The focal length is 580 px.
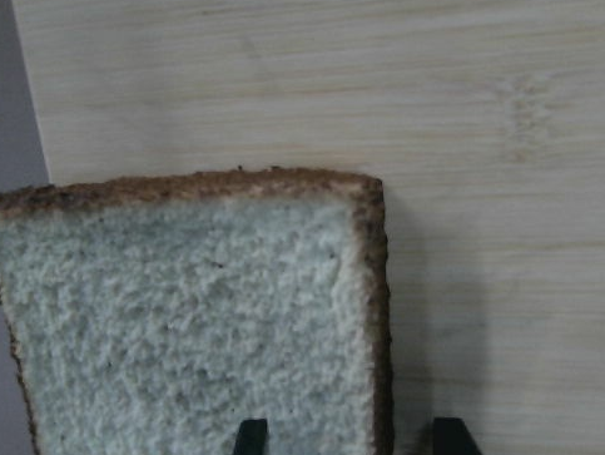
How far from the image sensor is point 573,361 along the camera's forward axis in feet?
0.468

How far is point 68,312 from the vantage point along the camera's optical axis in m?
0.158

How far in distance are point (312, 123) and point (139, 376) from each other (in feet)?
0.273

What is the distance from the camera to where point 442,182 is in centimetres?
13.8

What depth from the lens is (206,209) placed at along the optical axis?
13.9 centimetres

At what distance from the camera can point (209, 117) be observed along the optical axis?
0.148m

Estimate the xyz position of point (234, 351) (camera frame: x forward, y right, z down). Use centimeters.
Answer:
(14.9, -1.7, 3.2)

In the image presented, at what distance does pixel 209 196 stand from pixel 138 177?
30mm

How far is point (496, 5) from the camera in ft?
0.410

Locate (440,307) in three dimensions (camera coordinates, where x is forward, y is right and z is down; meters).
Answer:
(0.147, 0.035, 0.021)

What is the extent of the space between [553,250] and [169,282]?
9.4 centimetres

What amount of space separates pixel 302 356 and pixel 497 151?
0.224 ft

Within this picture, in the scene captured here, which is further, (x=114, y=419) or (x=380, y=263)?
(x=114, y=419)

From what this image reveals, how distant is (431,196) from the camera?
0.140 meters

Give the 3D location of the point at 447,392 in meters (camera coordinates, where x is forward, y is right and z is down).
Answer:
(0.153, 0.039, 0.044)

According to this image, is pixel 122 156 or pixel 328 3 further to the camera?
pixel 122 156

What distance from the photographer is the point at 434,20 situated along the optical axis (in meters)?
0.129

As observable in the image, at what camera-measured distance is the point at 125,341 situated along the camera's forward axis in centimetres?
15.6

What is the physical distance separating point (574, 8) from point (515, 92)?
20 millimetres
